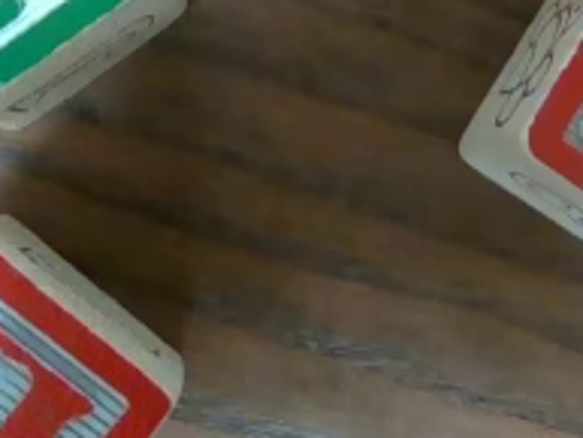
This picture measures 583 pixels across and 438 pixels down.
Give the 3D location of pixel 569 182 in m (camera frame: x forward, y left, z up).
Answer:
(0.105, -0.030, 0.004)

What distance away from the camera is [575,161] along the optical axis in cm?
10.5

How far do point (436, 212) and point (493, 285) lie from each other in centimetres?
1.3

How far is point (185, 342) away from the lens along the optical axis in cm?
13.3

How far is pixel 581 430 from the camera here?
13.7 cm

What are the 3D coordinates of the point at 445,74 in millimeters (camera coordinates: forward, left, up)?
(134, -21, 20)

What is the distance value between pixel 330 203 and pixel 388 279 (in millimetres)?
13

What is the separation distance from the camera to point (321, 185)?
133 millimetres

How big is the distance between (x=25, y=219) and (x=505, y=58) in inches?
2.68

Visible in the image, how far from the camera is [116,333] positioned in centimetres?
10.5

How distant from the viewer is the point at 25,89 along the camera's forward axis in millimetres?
107

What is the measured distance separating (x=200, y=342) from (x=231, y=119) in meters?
0.030

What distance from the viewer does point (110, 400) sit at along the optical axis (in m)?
0.102

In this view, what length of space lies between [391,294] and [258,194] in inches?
0.89

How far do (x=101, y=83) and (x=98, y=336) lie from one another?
42 mm

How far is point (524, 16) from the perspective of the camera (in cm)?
13.4

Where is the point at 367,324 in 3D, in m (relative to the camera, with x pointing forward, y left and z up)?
(0.134, -0.011, -0.014)

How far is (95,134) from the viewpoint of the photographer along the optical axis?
13.1 centimetres
